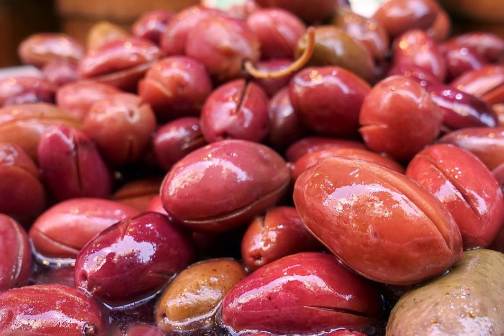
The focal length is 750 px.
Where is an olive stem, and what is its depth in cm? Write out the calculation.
Location: (292, 65)
Edges: (255, 77), (314, 45)
Size in the image = √((314 − 255)² + (77 − 45)²) = 67 px
Actual size ≈ 1.6 cm
Distance = focal length × actual size ÷ size in the image = 750 × 1.6 ÷ 67 = 17.9 cm
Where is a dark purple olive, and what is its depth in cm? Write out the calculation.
Location: (300, 298)
Edges: (222, 302), (378, 292)
Size in the image = √((378 − 222)² + (302 − 292)²) = 156 px
Actual size ≈ 2.8 cm
Distance = focal length × actual size ÷ size in the image = 750 × 2.8 ÷ 156 = 13.5 cm
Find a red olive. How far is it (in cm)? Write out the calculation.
Location: (377, 221)
Edges: (298, 179), (457, 260)
Size in the image = √((457 − 298)² + (260 − 179)²) = 178 px
Actual size ≈ 3.1 cm
Distance = focal length × actual size ÷ size in the image = 750 × 3.1 ÷ 178 = 13.1 cm
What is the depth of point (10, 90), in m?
0.205
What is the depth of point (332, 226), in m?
0.135
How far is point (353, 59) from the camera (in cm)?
18.5
